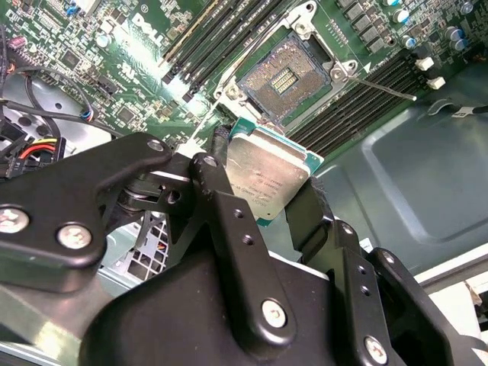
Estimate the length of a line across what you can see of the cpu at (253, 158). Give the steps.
Actual size ≈ 4.4 cm
Edge pixels: (229, 137), (294, 194)
Apparent size = √((294 − 229)² + (194 − 137)²) = 86 px
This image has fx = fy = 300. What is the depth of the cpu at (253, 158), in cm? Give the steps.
Distance = focal length × actual size ÷ apparent size = 300 × 4.4 ÷ 86 = 15.3 cm
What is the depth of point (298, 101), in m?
0.255
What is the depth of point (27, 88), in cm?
24.9
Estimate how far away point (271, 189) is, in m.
0.152
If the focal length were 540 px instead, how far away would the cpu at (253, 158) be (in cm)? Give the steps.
Distance = focal length × actual size ÷ apparent size = 540 × 4.4 ÷ 86 = 27.6 cm
